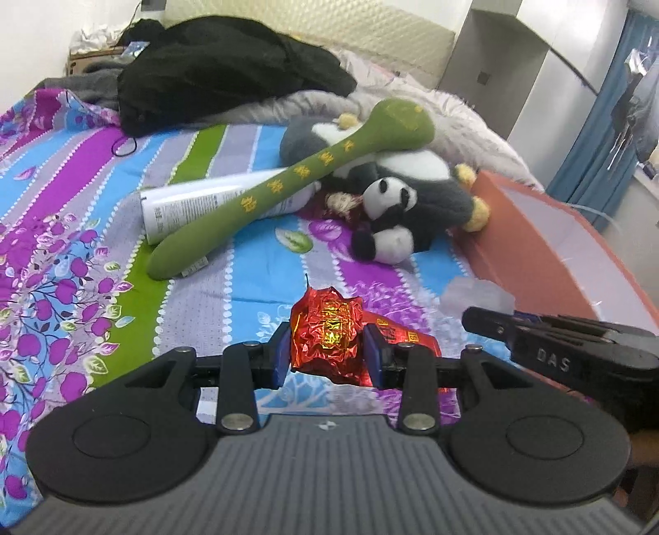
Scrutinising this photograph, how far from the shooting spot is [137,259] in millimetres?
276

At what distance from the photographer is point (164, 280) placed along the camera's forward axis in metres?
0.271

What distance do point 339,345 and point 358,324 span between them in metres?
0.016

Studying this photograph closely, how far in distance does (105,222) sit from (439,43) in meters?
2.163

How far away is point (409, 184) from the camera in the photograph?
391 millimetres

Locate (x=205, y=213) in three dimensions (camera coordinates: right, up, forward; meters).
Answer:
(-0.128, 0.046, 0.298)

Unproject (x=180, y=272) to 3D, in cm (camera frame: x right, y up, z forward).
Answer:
(-14.8, -1.4, 28.1)

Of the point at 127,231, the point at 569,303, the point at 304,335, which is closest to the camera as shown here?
the point at 304,335

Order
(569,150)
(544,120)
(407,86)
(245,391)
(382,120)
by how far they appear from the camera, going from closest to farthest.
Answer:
1. (245,391)
2. (382,120)
3. (407,86)
4. (544,120)
5. (569,150)

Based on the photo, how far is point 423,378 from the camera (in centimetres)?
8.0

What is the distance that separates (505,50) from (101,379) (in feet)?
8.457

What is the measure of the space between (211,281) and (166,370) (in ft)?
0.702

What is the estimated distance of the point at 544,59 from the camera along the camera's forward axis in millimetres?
1282

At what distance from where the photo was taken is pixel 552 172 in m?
1.964

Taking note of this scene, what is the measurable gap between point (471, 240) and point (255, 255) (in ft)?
1.050

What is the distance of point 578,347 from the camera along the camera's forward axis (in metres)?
0.106

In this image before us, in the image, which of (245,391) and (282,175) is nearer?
(245,391)

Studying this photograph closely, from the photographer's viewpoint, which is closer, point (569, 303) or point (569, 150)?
point (569, 303)

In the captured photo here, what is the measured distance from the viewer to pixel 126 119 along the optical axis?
43.5 cm

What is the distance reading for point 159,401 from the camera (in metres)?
0.060

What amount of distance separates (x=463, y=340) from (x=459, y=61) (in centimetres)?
216.8

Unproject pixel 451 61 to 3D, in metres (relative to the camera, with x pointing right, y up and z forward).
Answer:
(0.844, 1.369, 1.690)

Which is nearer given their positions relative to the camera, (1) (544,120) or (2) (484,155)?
(2) (484,155)
